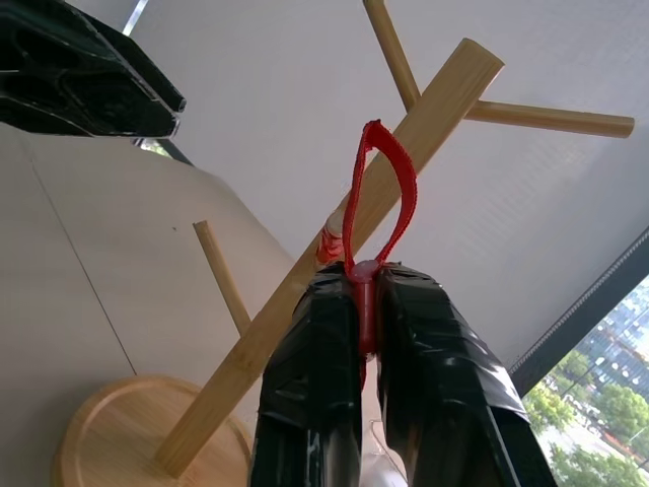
Input: How far does pixel (317, 280) lie from the point of view of this shot?
Output: 8.8 cm
Input: How far is the pole at pixel (276, 317) away from pixel (613, 303)?
Output: 82.5 cm
Input: Work out how far the pole at pixel (276, 317) is from the camera's viewpoint.
Output: 20.1 cm
